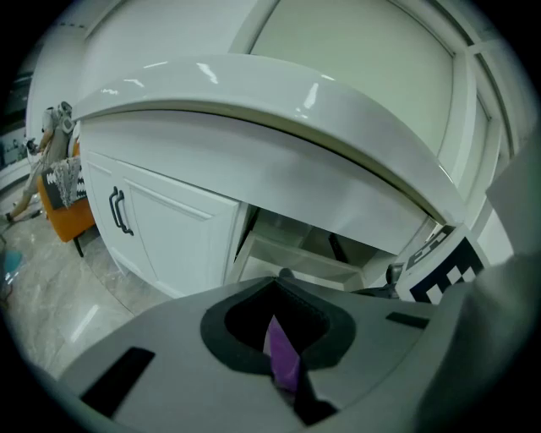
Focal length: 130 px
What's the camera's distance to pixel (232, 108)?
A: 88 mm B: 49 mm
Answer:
A: 88 mm
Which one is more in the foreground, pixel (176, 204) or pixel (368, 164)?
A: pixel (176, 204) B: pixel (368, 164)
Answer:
B: pixel (368, 164)
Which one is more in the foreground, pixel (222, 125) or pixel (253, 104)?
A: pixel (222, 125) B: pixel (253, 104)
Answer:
B: pixel (253, 104)
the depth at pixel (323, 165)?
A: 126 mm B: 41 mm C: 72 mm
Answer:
A: 126 mm
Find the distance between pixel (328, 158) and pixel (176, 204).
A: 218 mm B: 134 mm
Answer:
A: 218 mm
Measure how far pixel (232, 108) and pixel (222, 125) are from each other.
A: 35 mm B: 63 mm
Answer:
A: 35 mm
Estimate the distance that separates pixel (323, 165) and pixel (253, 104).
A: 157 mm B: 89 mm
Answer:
B: 89 mm
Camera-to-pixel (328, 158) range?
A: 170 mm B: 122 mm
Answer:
B: 122 mm
